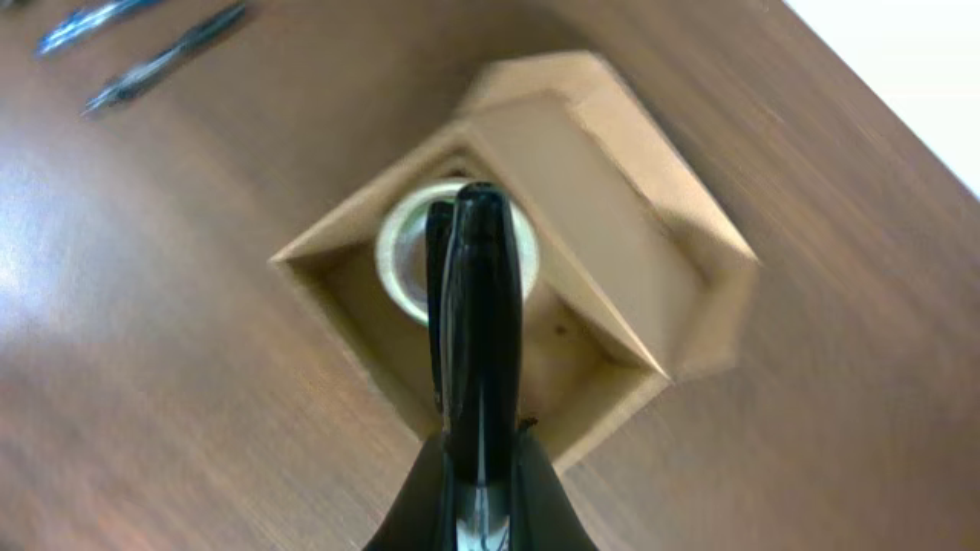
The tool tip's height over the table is 28.2 centimetres.
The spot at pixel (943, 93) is 4.0 centimetres above the table.
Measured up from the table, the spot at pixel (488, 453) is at 30.0 centimetres.
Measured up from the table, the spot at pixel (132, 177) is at 0.0 centimetres.
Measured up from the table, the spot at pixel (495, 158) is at 9.1 centimetres.
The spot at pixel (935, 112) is 2.6 centimetres above the table.
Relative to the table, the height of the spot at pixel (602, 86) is 3.5 centimetres.
